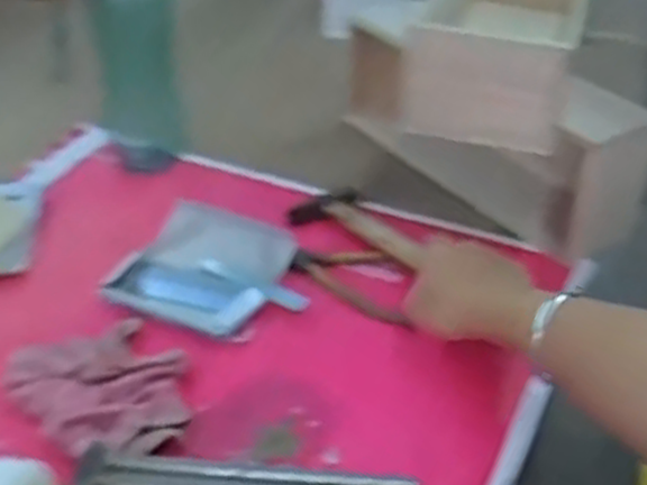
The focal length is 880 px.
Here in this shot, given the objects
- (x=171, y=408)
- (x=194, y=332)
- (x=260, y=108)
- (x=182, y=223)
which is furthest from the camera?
(x=260, y=108)

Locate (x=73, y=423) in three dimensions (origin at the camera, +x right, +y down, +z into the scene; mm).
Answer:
(-171, 124, 612)

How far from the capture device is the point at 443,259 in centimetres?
65.1

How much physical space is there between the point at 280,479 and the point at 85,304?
0.932 feet

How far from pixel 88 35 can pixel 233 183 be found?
0.20 meters

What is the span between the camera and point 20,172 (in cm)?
93.5

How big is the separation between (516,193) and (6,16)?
70.2 centimetres

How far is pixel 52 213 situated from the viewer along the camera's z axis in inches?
33.51

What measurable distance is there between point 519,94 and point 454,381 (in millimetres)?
221

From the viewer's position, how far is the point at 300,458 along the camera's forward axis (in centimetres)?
61.0

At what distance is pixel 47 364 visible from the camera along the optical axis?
65.5cm

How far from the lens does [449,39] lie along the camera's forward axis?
663 millimetres

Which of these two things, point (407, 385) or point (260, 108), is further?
point (260, 108)

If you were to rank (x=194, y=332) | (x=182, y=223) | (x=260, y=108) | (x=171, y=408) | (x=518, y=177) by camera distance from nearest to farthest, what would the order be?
(x=171, y=408) < (x=194, y=332) < (x=182, y=223) < (x=518, y=177) < (x=260, y=108)

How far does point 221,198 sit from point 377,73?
23.6cm

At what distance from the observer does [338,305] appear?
0.73 m

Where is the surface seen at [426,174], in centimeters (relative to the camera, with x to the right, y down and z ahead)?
(10.7, -7.1, 91.8)

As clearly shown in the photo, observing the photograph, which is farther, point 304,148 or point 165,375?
point 304,148

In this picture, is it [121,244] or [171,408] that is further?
[121,244]

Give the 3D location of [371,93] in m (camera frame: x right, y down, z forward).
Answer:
(0.055, -0.170, 1.008)

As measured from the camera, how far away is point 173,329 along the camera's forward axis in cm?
70.7

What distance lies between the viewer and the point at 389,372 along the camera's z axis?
67.2cm

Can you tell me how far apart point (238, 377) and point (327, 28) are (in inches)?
27.24
